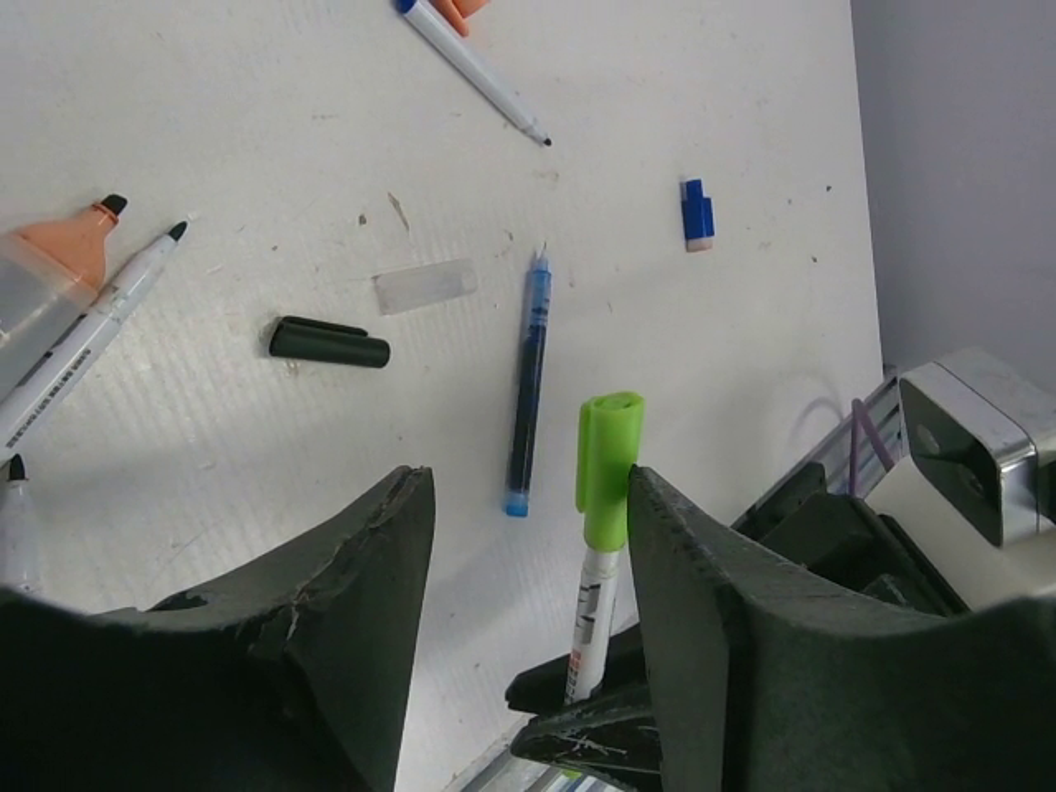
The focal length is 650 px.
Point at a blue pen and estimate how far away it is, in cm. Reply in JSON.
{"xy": [518, 479], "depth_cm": 28.5}
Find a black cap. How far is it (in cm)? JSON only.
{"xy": [299, 339], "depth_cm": 21.2}
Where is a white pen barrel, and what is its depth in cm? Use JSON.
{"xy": [596, 603], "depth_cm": 17.0}
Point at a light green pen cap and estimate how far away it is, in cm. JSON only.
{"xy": [611, 419], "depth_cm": 14.1}
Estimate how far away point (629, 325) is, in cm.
34.4
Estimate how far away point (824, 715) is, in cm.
5.3
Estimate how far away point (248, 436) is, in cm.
21.0
